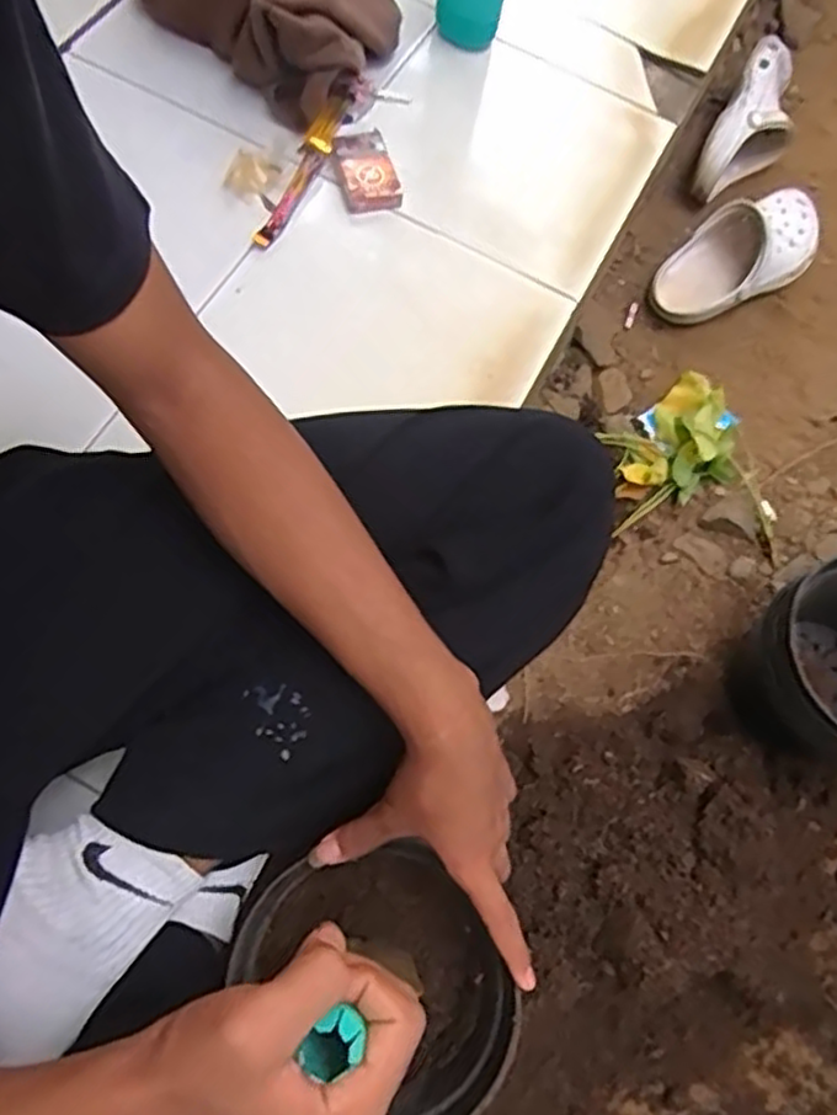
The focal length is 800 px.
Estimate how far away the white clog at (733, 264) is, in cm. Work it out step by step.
Edge pixels: (648, 294), (819, 219)
True size ~ 24.3 cm
Apparent size = sqrt((819 - 648)**2 + (294 - 219)**2) = 187 px
Depth = focal length * true size / apparent size = 800 * 24.3 / 187 = 104.0 cm
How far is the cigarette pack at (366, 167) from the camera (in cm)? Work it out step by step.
Edge pixels: (352, 134), (378, 211)
True size ~ 8.3 cm
Apparent size = sqrt((378 - 352)**2 + (211 - 134)**2) = 81 px
Depth = focal length * true size / apparent size = 800 * 8.3 / 81 = 82.0 cm
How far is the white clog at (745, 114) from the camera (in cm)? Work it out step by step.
Edge pixels: (784, 44), (700, 204)
True size ~ 25.1 cm
Apparent size = sqrt((784 - 700)**2 + (204 - 44)**2) = 181 px
Depth = focal length * true size / apparent size = 800 * 25.1 / 181 = 110.9 cm
